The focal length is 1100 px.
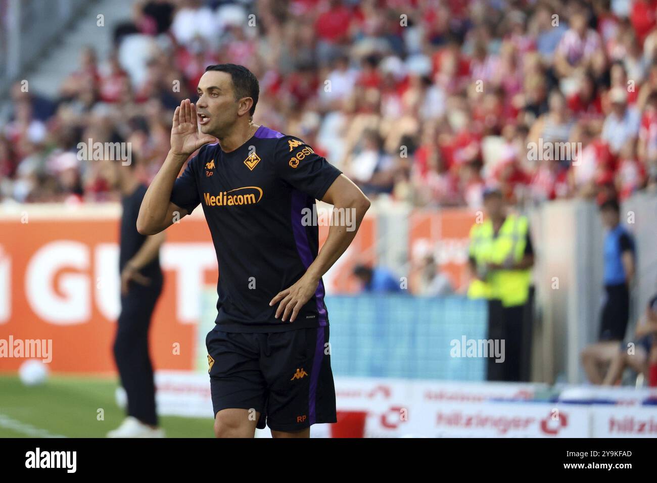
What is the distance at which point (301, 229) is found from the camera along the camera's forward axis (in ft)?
19.2

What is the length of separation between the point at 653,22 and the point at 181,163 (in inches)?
430

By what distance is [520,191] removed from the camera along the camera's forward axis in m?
13.4

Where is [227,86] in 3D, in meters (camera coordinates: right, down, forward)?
(-0.52, -0.81, 5.73)

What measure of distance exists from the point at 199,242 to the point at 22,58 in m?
10.2

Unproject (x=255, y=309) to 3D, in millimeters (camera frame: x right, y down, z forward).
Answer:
(-381, 354, 5758)

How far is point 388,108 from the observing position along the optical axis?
16.7 m

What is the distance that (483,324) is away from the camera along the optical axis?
36.9 feet

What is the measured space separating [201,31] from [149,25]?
1.24m

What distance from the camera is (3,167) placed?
60.7 ft

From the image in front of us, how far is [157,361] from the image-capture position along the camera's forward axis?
1391 centimetres

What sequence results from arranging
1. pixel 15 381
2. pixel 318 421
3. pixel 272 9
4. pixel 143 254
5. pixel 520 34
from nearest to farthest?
pixel 318 421 → pixel 143 254 → pixel 15 381 → pixel 520 34 → pixel 272 9

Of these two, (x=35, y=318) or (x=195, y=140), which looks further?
(x=35, y=318)

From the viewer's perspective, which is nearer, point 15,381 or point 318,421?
point 318,421

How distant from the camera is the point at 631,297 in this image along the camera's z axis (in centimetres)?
1184

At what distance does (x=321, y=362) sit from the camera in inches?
230

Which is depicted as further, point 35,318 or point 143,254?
point 35,318

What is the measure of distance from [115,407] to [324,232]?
10.4ft

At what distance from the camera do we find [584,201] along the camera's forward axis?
12.0 metres

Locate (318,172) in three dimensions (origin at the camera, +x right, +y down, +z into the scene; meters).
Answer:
(-0.05, -0.36, 5.66)

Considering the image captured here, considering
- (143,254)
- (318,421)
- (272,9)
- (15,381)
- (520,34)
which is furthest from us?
(272,9)

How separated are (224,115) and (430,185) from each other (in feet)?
29.1

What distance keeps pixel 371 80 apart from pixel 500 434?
9.38m
